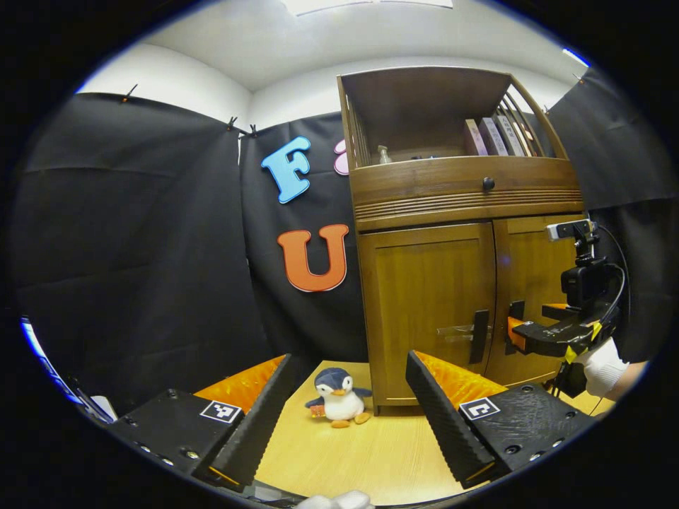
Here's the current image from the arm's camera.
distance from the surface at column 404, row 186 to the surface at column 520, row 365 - 56.6 centimeters
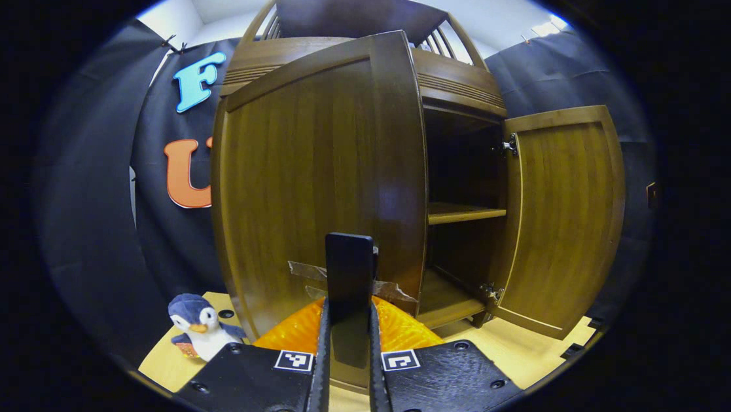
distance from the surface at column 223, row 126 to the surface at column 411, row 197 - 26.4 centimeters
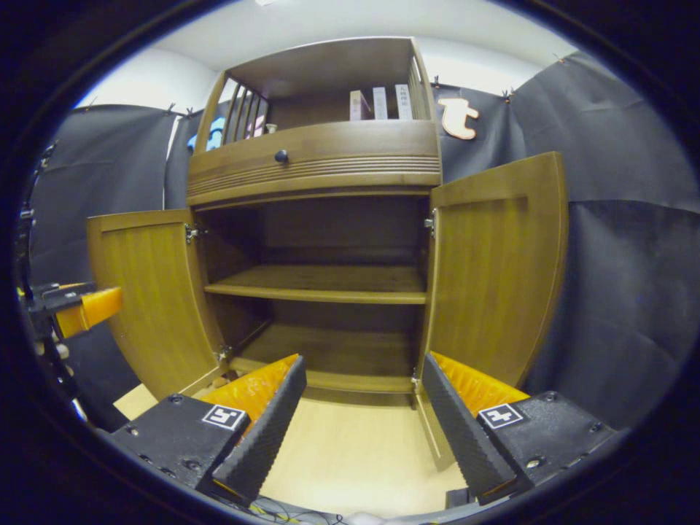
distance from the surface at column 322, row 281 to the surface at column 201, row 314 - 34.9 centimeters
